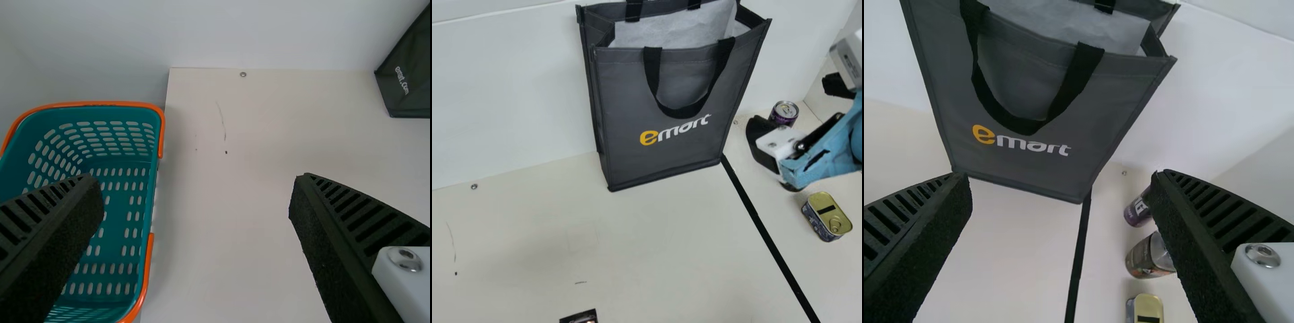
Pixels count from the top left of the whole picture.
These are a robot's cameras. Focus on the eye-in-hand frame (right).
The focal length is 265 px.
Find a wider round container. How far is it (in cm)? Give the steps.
Position in the image: (1147, 257)
Endpoints: (1139, 242), (1155, 277)
Size in the image = √((1155 - 1139)² + (277 - 242)²) = 38 px
Actual size ≈ 6.8 cm
Depth = focal length · actual size / size in the image = 265 · 6.8 / 38 = 47.4 cm
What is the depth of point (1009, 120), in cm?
34.4
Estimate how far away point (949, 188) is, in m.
0.098
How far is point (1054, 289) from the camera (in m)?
0.495
